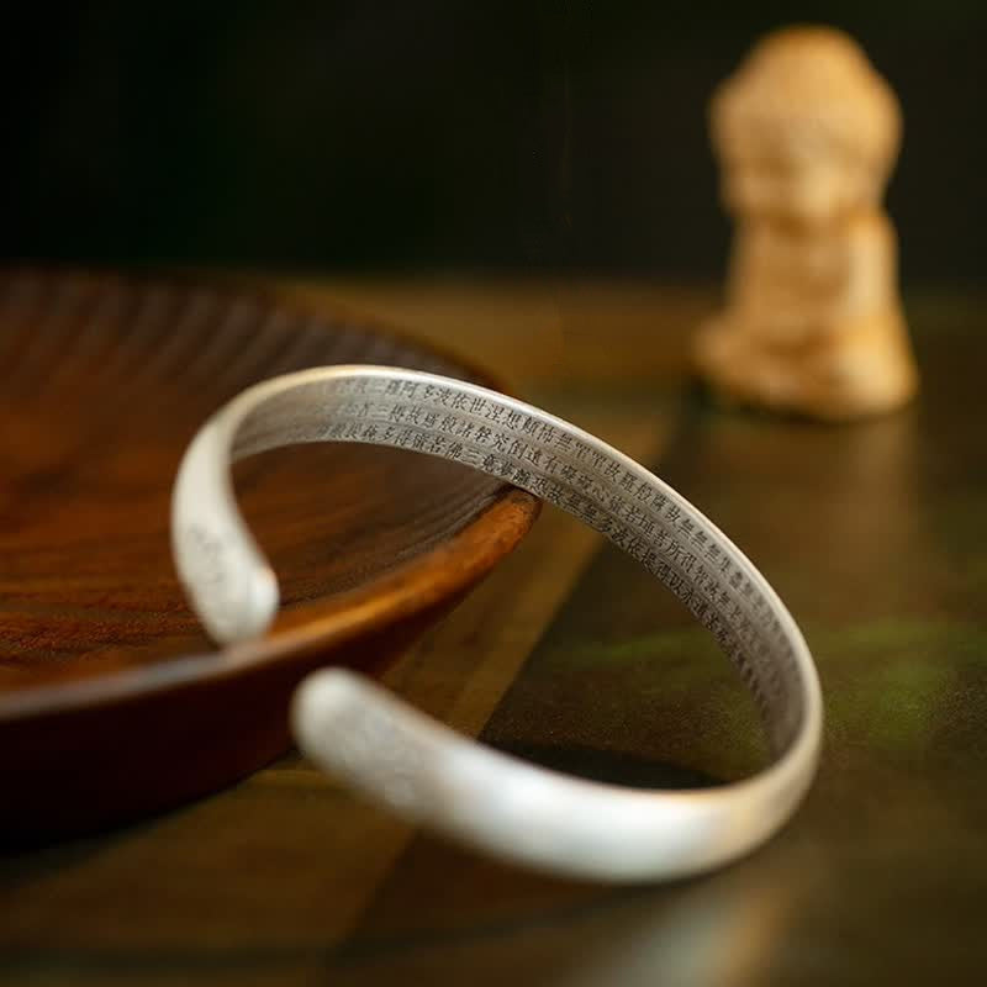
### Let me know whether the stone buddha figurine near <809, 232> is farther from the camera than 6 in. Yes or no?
Yes

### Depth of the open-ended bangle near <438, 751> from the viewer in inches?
The depth at the open-ended bangle near <438, 751> is 7.4 in.

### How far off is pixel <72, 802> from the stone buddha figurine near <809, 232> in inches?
The vector from the stone buddha figurine near <809, 232> to pixel <72, 802> has a length of 5.9 in.

